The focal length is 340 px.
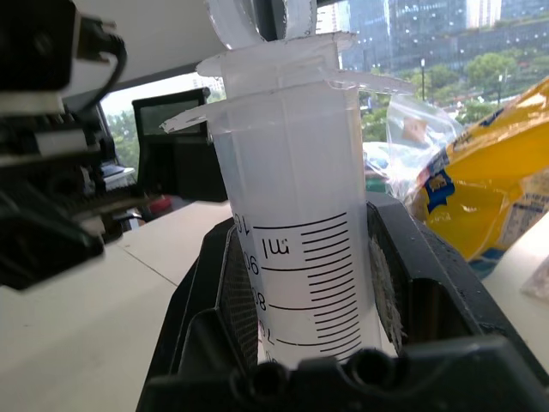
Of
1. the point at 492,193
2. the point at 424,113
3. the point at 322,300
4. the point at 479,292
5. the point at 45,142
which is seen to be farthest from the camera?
the point at 424,113

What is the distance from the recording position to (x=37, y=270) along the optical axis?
9.8cm

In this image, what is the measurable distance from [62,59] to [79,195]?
2.06 inches

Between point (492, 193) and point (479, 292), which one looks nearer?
point (479, 292)

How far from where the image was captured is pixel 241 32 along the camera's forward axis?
75 millimetres

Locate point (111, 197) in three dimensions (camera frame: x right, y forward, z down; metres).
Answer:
(-0.067, 0.144, -0.003)

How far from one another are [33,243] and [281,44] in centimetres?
8.6

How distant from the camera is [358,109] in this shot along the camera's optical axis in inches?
3.14

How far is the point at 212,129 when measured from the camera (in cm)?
8.1

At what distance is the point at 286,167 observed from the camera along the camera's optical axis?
75 mm

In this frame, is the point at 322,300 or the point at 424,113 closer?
the point at 322,300

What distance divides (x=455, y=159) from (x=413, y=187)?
5.5 cm

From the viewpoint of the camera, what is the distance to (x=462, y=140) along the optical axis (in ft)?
0.941

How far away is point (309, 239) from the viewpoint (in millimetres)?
79

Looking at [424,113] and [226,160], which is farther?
[424,113]

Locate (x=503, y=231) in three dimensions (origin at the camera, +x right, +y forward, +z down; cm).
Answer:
(17.2, 25.1, 2.0)

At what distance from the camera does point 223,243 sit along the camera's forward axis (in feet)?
0.278

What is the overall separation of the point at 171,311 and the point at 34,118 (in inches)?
3.99

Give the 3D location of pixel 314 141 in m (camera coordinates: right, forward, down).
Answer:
(0.010, 0.075, -0.014)

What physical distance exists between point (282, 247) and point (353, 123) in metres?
0.033

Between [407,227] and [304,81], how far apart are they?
0.129 ft

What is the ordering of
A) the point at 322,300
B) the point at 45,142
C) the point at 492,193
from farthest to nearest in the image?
the point at 492,193, the point at 45,142, the point at 322,300

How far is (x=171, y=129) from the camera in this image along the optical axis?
0.088 metres
